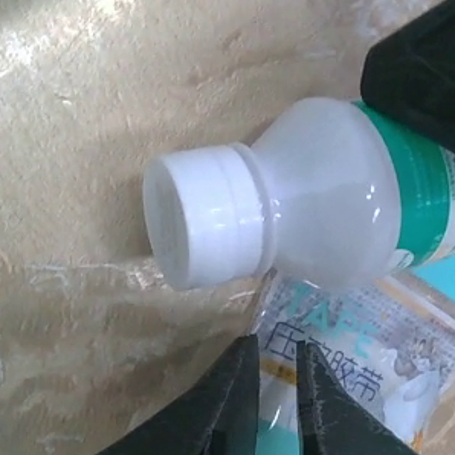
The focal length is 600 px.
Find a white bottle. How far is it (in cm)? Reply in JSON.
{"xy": [341, 199], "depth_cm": 11.6}
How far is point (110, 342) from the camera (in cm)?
14.3
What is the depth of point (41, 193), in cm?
13.1
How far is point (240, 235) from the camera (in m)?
0.115
